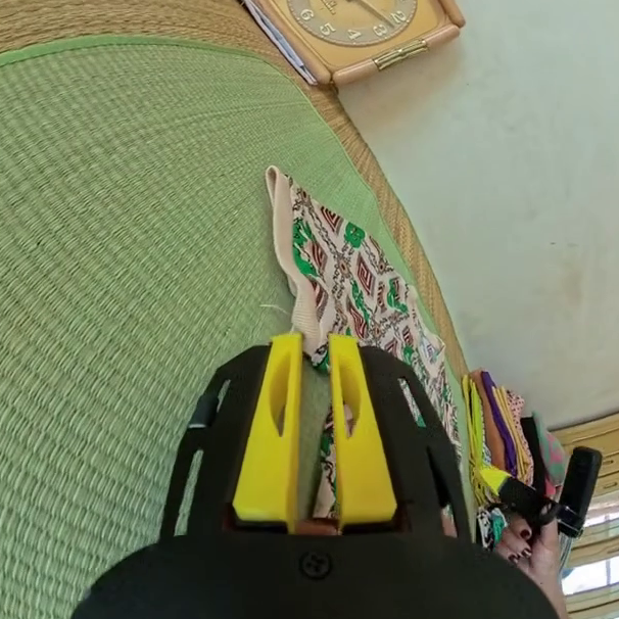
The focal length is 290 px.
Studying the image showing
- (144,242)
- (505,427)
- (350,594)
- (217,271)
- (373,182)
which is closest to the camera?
(350,594)

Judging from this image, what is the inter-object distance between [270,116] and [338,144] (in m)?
0.21

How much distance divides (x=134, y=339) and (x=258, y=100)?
31.7 cm

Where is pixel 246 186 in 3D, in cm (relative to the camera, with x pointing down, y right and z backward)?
(-10.3, -5.2, -22.8)

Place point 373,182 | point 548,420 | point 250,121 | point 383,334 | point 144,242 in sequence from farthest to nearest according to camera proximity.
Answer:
point 548,420, point 373,182, point 383,334, point 250,121, point 144,242

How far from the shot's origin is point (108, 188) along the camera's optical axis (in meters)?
0.13

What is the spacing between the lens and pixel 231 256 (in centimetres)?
19.0

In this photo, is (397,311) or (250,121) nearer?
(250,121)

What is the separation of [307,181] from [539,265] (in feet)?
2.77

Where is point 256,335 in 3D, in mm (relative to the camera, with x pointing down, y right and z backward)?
(17, -35, -188)

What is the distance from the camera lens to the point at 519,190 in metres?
0.63

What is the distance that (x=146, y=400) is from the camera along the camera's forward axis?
0.12 m

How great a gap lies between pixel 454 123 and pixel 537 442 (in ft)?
4.24

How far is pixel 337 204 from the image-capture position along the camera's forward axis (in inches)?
14.69

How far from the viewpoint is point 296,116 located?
1.207 ft

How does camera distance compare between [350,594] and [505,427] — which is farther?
[505,427]

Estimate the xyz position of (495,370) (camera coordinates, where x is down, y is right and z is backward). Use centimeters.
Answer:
(24.7, 83.0, -110.0)

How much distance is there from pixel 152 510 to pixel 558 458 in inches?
58.26

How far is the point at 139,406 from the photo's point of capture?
4.37 inches

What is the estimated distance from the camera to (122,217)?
131 mm

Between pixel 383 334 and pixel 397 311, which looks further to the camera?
pixel 397 311

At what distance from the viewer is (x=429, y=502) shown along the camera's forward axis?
5.6 cm
